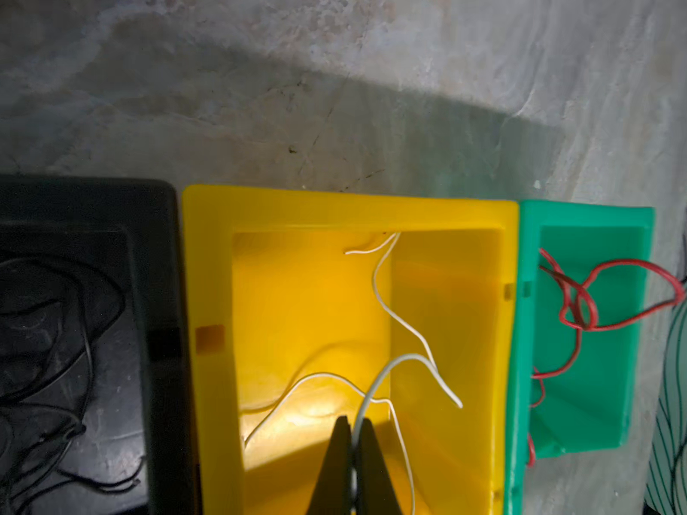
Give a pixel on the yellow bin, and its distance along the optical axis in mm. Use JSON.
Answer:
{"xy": [210, 267], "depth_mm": 70}

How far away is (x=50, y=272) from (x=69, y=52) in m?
0.080

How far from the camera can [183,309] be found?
0.070m

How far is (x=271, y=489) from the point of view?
160 millimetres

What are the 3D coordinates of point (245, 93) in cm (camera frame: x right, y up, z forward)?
(-4.7, 7.4, 14.2)

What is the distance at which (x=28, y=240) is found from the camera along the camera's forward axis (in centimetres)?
11.3

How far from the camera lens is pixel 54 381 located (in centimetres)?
11.9

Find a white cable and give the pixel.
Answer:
(402,321)

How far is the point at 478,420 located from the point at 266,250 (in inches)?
4.93

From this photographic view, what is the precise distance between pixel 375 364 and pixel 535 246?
0.363ft

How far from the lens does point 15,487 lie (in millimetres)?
117

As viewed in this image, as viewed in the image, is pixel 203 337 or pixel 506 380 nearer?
pixel 203 337

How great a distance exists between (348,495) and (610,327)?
0.653 ft

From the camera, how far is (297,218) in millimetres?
78

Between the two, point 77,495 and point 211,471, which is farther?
point 77,495

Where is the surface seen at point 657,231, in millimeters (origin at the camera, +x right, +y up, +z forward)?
(376, 29, 338)

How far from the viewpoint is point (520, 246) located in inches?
4.65

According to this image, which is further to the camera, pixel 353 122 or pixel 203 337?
pixel 353 122

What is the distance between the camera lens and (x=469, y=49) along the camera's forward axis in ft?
0.646
